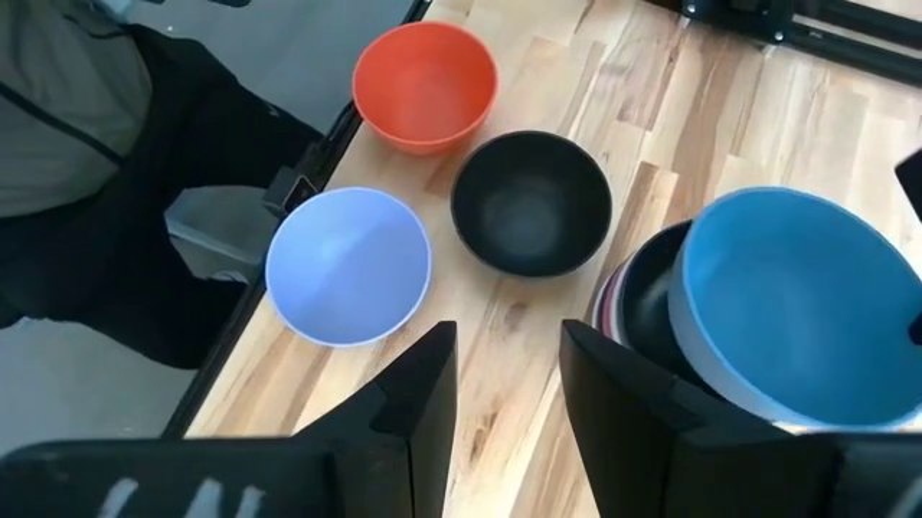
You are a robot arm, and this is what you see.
Measured from the camera, the black bowl near x=529, y=194 is 49cm away.
The breadth of the black bowl near x=529, y=194 is about 15cm.
